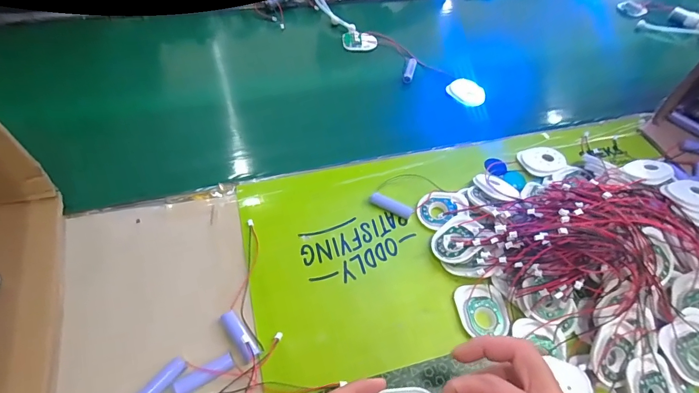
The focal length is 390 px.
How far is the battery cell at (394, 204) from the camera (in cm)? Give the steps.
Opposite edges: (370, 195), (412, 214)
True size ≈ 5.2 cm
Apparent size = √((412 − 370)² + (214 − 195)²) = 46 px
Depth = focal length × true size / apparent size = 390 × 5.2 / 46 = 44.1 cm
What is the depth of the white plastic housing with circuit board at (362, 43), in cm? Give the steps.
Opposite edges: (341, 41), (378, 41)
True size ≈ 6.2 cm
Apparent size = 378 − 341 = 37 px
Depth = focal length × true size / apparent size = 390 × 6.2 / 37 = 65.4 cm
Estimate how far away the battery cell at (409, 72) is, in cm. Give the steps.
Opposite edges: (413, 57), (405, 83)
True size ≈ 4.3 cm
Apparent size = √((413 − 405)² + (83 − 57)²) = 27 px
Depth = focal length × true size / apparent size = 390 × 4.3 / 27 = 62.1 cm
